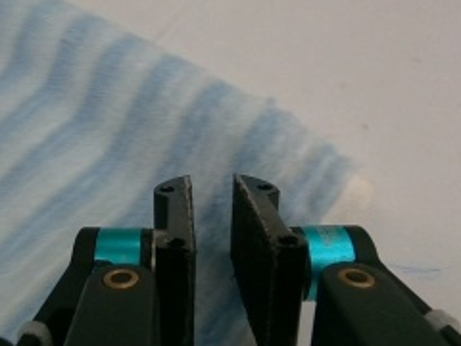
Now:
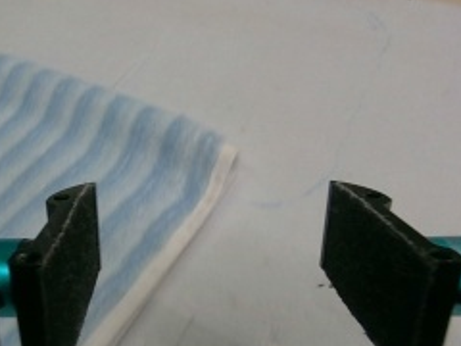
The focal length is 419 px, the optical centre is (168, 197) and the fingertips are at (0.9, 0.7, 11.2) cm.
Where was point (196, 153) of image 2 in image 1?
[295, 172]
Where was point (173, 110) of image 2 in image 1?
[256, 91]
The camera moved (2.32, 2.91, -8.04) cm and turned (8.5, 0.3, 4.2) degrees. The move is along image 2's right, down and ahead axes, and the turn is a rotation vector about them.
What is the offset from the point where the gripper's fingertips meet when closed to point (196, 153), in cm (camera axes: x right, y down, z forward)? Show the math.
Match in image 1: (295, 172)
Lens distortion: small
Without the rotation = (295, 172) rotated by (-8.5, -0.3, -4.2) degrees = (293, 225)
Disparity in x = 293 − 196 = 97 px
Pixels from centre = 293 − 168 = 125 px
Depth = (focal length × move right − pixels from centre × move ahead) / disparity = (419 × 2.32 − 125 × (-8.04)) / 97 = (972.08 − (-1005)) / 97 = 1977.08 / 97 = 20.4 cm
Right of the camera = (x − centre x) × depth / focal length = (196 − 168) × 20.4 / 419 = 1.4 cm
Down from the camera = (y − centre y) × depth / focal length = (153 − 197) × 20.4 / 419 = -2.1 cm
From the fingertips = (right, down, depth) − fingertips = (1.4, -2.1, 20.4) − (0.9, 0.7, 11.2) = (0.5, -2.8, 9.2) cm
Is that point where the fingertips would close? no
